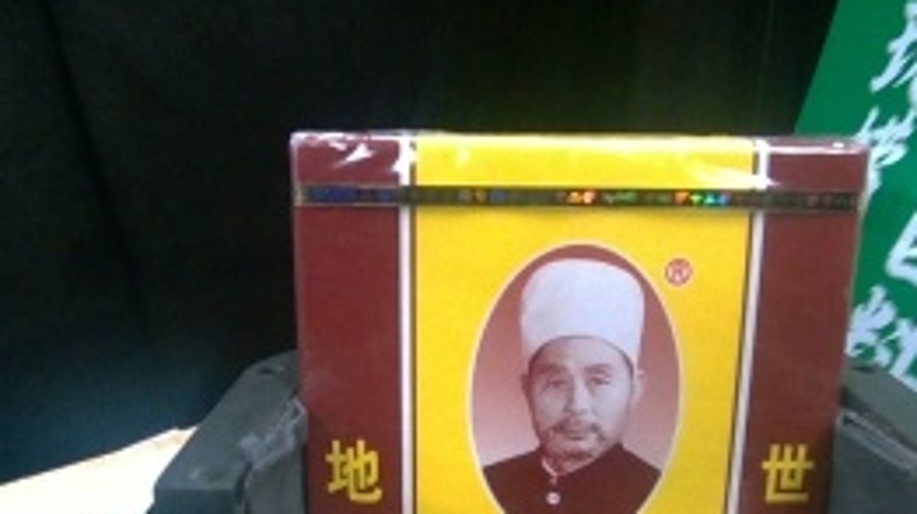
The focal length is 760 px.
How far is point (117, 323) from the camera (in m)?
1.10
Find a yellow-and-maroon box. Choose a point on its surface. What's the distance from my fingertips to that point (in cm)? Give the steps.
Where the fingertips would meet: pixel (548, 400), depth ≈ 11.2 cm
Yellow-and-maroon box: pixel (575, 295), depth ≈ 7.9 cm
Ahead = object depth − fingertip depth = 7.9 − 11.2 = -3.3 cm
Right of the fingertips ≈ 0.0 cm
Down from the fingertips ≈ -1.3 cm
Total distance = √(ahead² + right² + down²) = √((-3.3)² + 0.0² + (-1.3)²) = 3.5 cm
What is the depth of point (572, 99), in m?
1.30
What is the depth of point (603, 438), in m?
0.08
